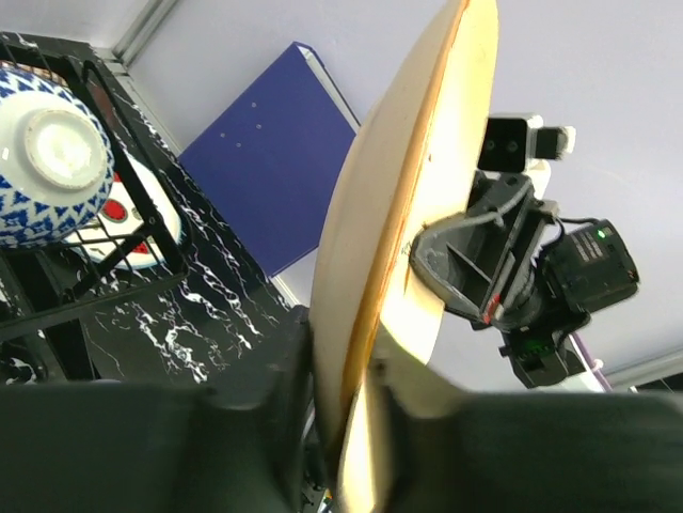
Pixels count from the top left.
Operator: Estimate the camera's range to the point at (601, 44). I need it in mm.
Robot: 596 millimeters.
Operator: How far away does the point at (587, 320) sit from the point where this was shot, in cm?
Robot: 34.2 centimeters.
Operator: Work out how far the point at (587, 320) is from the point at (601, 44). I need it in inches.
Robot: 18.7 inches.
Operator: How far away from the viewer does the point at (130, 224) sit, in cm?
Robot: 59.3 centimeters.
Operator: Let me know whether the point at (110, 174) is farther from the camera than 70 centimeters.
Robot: Nope.
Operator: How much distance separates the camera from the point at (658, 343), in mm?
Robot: 728 millimeters.
